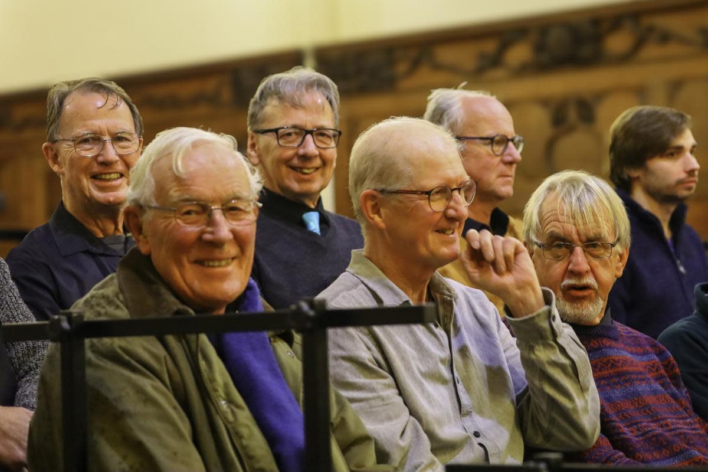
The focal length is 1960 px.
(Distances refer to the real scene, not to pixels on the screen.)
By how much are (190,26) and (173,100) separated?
507mm

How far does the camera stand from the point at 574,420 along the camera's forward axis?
3990 mm

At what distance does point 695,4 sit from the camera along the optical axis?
31.4ft

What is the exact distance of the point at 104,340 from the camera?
330cm

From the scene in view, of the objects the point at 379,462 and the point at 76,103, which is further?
the point at 76,103

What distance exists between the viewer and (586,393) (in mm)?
4062

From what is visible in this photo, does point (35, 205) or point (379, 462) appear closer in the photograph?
point (379, 462)

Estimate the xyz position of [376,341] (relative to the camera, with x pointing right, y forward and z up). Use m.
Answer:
(0.04, 3.97, -0.21)

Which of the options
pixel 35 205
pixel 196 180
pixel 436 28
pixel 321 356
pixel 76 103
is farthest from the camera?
pixel 35 205

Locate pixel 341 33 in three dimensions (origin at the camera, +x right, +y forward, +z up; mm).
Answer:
(-77, 11859, 1228)

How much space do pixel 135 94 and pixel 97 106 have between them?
7712 millimetres

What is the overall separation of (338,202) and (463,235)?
5706mm

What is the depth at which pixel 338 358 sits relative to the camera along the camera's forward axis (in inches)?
154

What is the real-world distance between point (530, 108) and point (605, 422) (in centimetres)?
630

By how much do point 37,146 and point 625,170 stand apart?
713 cm

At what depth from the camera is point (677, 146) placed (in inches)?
268

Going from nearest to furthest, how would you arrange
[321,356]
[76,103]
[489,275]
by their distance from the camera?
[321,356] → [489,275] → [76,103]

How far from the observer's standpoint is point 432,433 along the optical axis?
12.8ft

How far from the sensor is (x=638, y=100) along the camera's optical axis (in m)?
10.0

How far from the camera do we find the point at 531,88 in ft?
34.4

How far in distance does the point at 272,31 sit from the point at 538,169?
2356mm

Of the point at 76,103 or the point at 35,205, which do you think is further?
the point at 35,205

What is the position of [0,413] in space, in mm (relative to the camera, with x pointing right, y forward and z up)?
(-716, 3963, -359)
